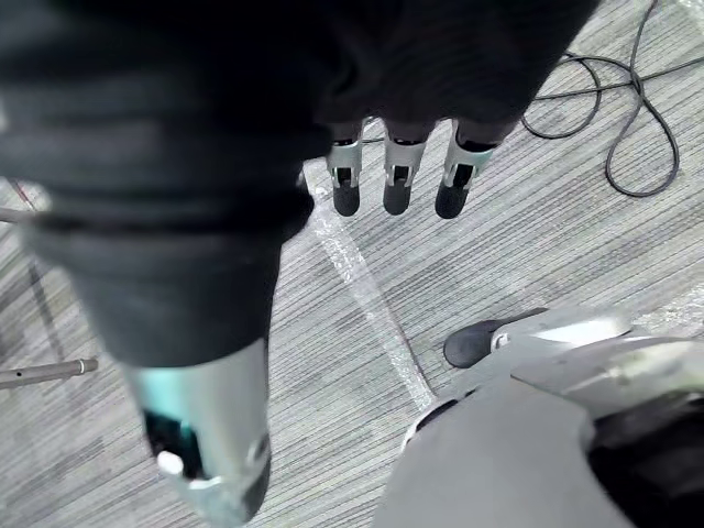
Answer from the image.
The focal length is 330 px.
Measured from the camera, the farther of point (x=514, y=508) and point (x=426, y=382) is point (x=426, y=382).
Measured from the camera, the farther of point (x=198, y=393) and point (x=446, y=493) is point (x=446, y=493).
Measured from the camera, the farther of point (x=513, y=475) and point (x=650, y=31) is point (x=650, y=31).
